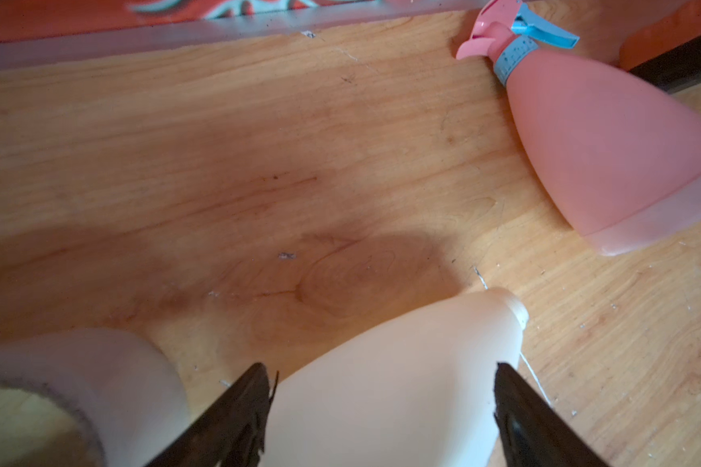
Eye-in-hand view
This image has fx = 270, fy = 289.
> Relative to the gripper, is the pink bottle @ (613, 148) on the left?
Options: Yes | No
No
> Which direction, up or down in its own view, must the hand go to point right at the pink bottle @ (613, 148)?
Options: down | up
up
> how far do I still have to push forward to be even with the pink bottle @ (613, 148)
Options: 93 millimeters | 45 millimeters
93 millimeters
